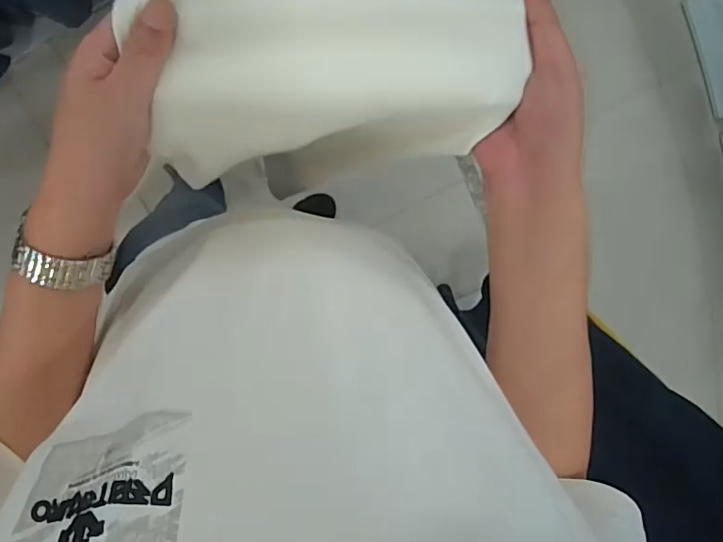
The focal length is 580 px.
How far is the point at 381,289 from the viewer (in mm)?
361

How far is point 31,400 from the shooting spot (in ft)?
1.051

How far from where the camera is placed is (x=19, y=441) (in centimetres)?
31.7

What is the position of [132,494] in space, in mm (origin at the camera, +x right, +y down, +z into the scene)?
(-90, 92, 209)

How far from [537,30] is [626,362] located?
0.669 m

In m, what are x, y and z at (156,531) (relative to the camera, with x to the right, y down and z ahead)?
(-0.075, 0.102, 0.197)

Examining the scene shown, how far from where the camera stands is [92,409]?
27.5cm

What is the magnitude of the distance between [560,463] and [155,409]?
0.299m

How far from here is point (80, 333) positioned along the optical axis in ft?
1.142

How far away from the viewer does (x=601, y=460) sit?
75.1 centimetres

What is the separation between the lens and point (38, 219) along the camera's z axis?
11.61 inches

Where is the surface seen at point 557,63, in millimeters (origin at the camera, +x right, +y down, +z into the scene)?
(121, -120, 312)

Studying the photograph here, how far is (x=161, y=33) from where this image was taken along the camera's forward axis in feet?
0.931

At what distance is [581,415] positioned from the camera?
15.70 inches
